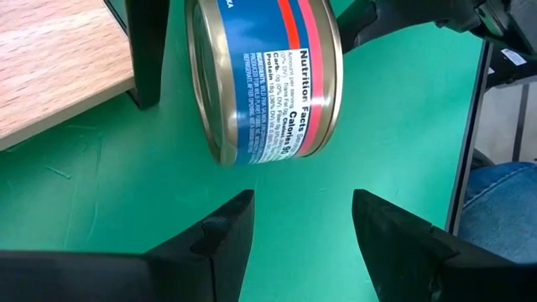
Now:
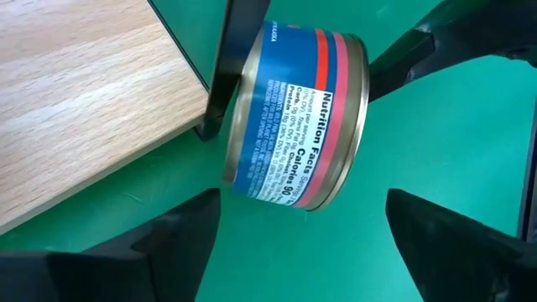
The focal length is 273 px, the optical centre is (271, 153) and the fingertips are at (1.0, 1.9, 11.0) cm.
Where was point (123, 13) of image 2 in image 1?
out of view
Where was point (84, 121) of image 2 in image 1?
out of view
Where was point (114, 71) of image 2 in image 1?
[15, 17]
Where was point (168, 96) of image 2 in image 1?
[89, 52]
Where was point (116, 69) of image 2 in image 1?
[17, 14]
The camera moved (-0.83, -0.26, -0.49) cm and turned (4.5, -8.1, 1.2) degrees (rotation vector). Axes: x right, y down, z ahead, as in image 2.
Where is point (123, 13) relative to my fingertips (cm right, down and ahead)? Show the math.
Match in image 1: out of view, so can't triangulate
Estimated depth ≈ 10.4 cm
Right of the camera = (x - centre x) × depth / focal length = (123 - 271) × 10.4 / 273 = -5.6 cm
Down from the camera = (y - centre y) × depth / focal length = (13 - 153) × 10.4 / 273 = -5.3 cm
From the fingertips = (right, down, depth) - fingertips = (-5.6, -5.3, 10.4) - (1.0, 1.9, 11.0) = (-6.6, -7.2, -0.6) cm
Would closing now pinch that exact spot? no
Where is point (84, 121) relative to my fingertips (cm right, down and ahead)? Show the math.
Match in image 1: out of view, so can't triangulate
Estimated depth ≈ 9.4 cm
Right of the camera = (x - centre x) × depth / focal length = (84 - 271) × 9.4 / 273 = -6.4 cm
Down from the camera = (y - centre y) × depth / focal length = (121 - 153) × 9.4 / 273 = -1.1 cm
From the fingertips = (right, down, depth) - fingertips = (-6.4, -1.1, 9.4) - (1.0, 1.9, 11.0) = (-7.4, -3.0, -1.6) cm
Would closing now pinch that exact spot? no
